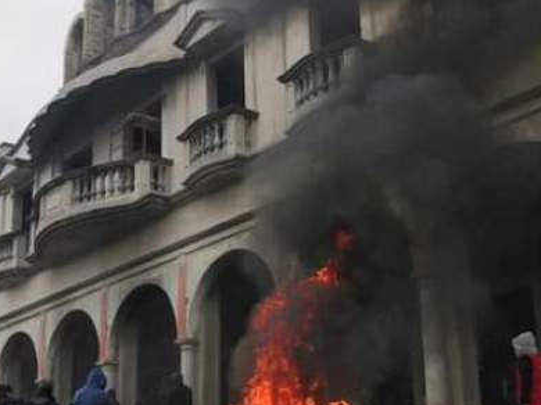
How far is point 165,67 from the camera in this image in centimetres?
1910

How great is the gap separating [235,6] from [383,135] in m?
7.38

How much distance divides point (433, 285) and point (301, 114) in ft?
14.1

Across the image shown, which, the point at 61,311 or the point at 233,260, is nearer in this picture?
the point at 233,260

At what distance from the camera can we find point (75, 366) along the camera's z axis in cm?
2330

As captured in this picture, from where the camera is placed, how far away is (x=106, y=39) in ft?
79.2

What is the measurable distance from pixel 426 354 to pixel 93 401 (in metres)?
5.16

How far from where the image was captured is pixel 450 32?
39.0 ft

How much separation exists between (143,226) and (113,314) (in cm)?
229

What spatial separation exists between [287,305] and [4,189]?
59.9ft

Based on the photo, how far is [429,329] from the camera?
11.9m

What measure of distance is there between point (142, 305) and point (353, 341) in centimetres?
1119

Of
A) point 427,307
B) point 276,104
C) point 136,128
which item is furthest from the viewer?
point 136,128

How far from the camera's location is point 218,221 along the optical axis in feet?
55.3

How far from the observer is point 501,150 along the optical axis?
37.9 feet

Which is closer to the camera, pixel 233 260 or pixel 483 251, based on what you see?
pixel 483 251

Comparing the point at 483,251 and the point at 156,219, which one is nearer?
the point at 483,251

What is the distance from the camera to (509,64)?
1168 centimetres

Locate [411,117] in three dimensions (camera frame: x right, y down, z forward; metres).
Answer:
(1.93, -1.16, 10.86)

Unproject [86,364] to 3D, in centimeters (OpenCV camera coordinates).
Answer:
(-527, 467, 2329)

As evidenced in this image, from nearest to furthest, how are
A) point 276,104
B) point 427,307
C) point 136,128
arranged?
1. point 427,307
2. point 276,104
3. point 136,128

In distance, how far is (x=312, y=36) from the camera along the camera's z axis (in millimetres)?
15943

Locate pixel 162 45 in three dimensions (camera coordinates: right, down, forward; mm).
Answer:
(-2559, -3777, 19815)
